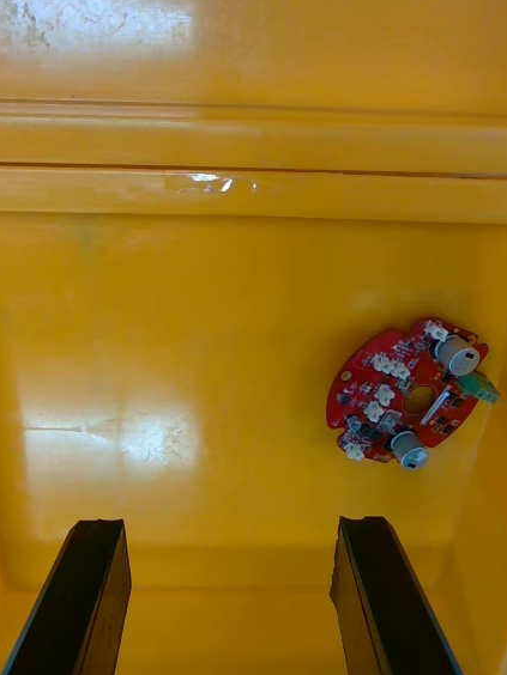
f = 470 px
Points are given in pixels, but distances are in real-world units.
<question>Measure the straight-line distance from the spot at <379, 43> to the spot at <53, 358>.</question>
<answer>Approx. 8.6 in.</answer>
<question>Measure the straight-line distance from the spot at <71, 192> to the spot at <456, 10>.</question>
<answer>Approx. 6.9 in.</answer>
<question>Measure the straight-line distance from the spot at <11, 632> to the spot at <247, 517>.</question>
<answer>Approx. 6.5 in.</answer>
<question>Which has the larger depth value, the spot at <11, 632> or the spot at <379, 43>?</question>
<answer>The spot at <11, 632>.</answer>
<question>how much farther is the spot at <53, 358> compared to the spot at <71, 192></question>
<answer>Approx. 3.8 in.</answer>
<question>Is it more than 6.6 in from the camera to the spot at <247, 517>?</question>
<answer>Yes.</answer>
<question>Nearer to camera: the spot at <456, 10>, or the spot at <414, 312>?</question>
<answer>The spot at <456, 10>.</answer>
